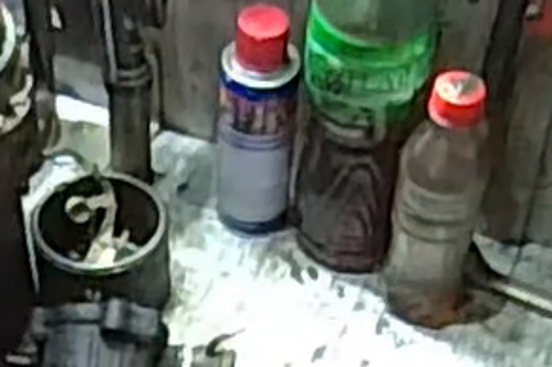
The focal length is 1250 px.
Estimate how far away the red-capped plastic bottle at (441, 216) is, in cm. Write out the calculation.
Opposite edges: (452, 69), (423, 328)
True size ≈ 16.5 cm
Size in the image = √((452 - 423)² + (328 - 69)²) = 261 px
Distance = focal length · true size / size in the image = 1250 · 16.5 / 261 = 79.0 cm
